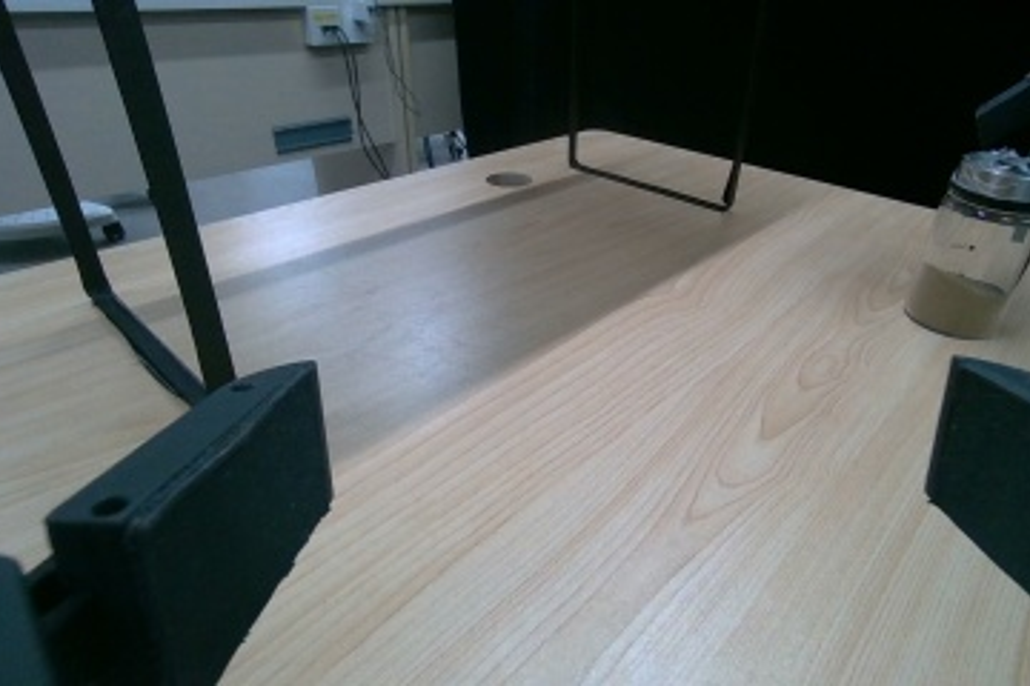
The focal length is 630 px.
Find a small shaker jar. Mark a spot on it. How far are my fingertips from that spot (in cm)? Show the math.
Where the fingertips would meet: pixel (614, 384), depth: about 11.4 cm
Small shaker jar: pixel (1005, 187), depth: about 35.1 cm
Forward = object depth - fingertip depth = 35.1 - 11.4 = 23.7 cm
Right of the fingertips: about 24.3 cm
Down from the fingertips: about -9.7 cm
Straight-line distance = sqrt(forward^2 + right^2 + down^2) = sqrt(23.7^2 + 24.3^2 + (-9.7)^2) = 35.3 cm
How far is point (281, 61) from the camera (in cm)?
148.9
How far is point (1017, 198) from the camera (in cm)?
35.1
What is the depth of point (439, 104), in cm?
183.7
